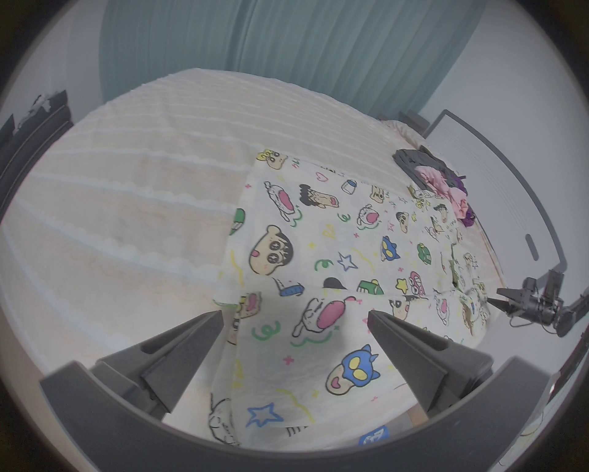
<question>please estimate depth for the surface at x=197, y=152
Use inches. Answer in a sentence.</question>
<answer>From the viewpoint of this photo, the surface at x=197, y=152 is 8.0 in away.</answer>
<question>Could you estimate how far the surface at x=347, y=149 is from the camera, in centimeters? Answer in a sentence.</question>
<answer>The distance from the camera to the surface at x=347, y=149 is 37.1 cm.</answer>
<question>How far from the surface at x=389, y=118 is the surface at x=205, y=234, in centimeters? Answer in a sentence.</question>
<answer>The surface at x=205, y=234 and the surface at x=389, y=118 are 198.3 cm apart.</answer>
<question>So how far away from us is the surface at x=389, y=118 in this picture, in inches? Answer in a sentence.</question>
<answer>In this image, the depth of the surface at x=389, y=118 is roughly 49.9 in.</answer>
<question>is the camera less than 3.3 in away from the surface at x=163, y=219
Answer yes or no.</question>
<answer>no</answer>
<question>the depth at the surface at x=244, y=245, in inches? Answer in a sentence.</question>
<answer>The distance from the camera to the surface at x=244, y=245 is 5.8 in.</answer>
